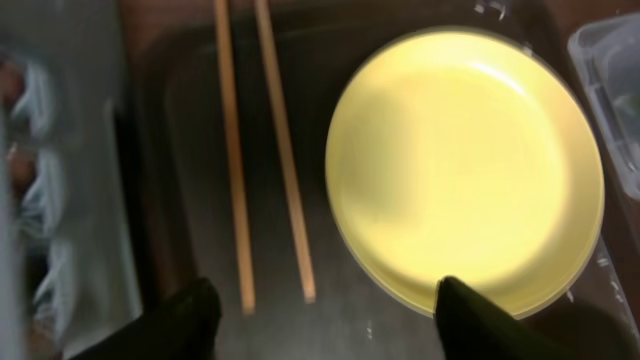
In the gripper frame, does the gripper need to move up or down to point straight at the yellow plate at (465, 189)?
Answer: down
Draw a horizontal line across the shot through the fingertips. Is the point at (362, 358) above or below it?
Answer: below
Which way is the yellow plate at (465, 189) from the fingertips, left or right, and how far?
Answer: 9.7 centimeters right
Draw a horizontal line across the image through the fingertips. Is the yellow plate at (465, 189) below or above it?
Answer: above
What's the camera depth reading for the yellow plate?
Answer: 22.0 centimeters
